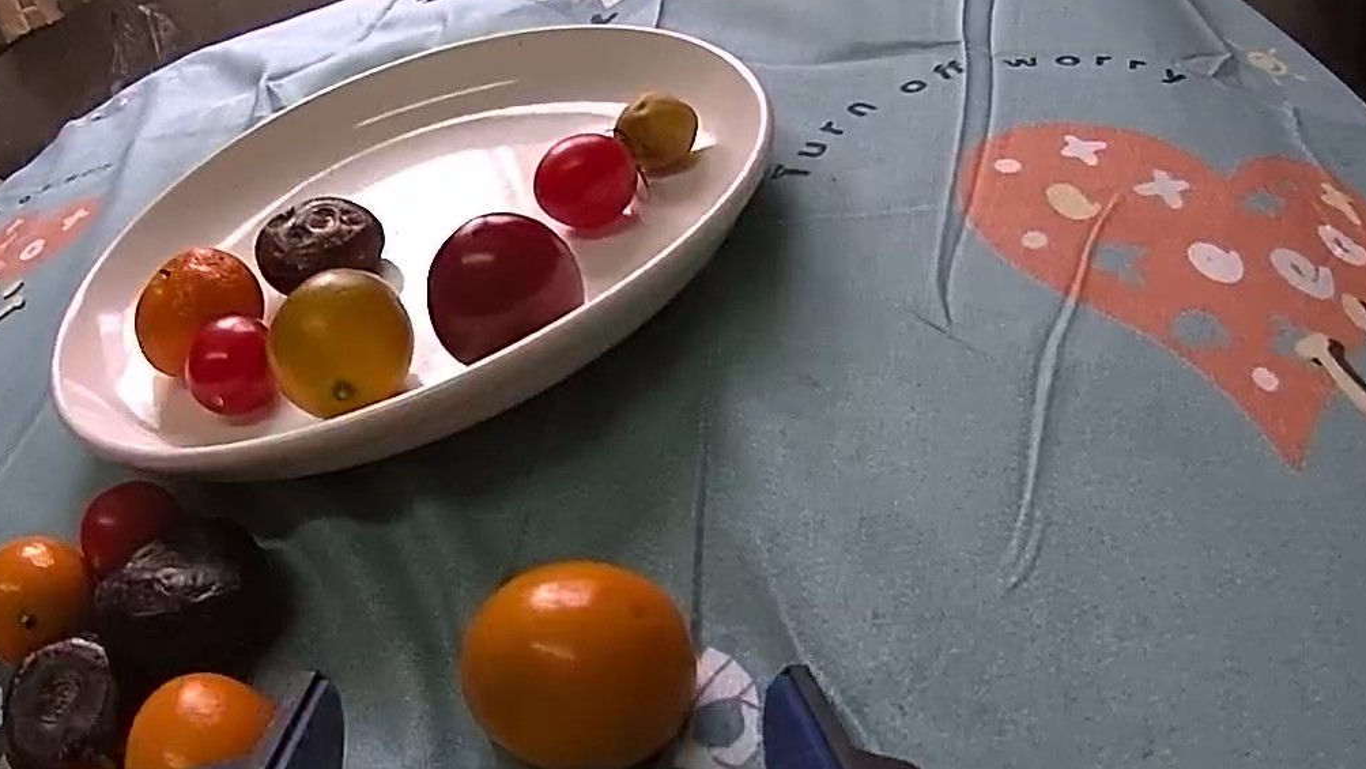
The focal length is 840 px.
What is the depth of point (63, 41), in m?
1.124
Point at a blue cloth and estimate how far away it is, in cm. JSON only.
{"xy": [1184, 606], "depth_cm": 11.6}
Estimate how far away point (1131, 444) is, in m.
0.140
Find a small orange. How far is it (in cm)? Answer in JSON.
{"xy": [578, 667], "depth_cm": 12.5}
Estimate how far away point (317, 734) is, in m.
0.109
